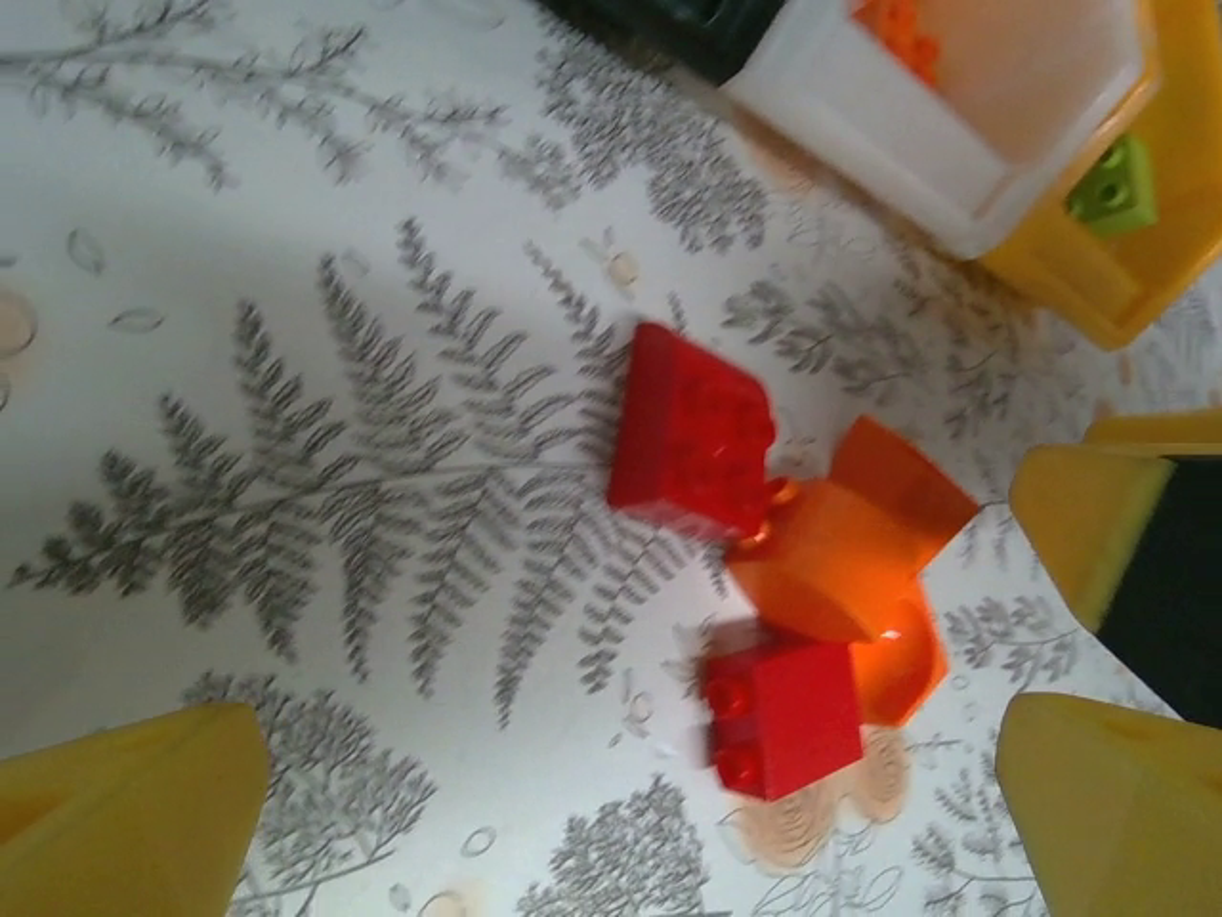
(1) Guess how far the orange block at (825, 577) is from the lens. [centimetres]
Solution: 17.4 cm
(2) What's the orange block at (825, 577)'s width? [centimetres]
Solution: 3.5 cm
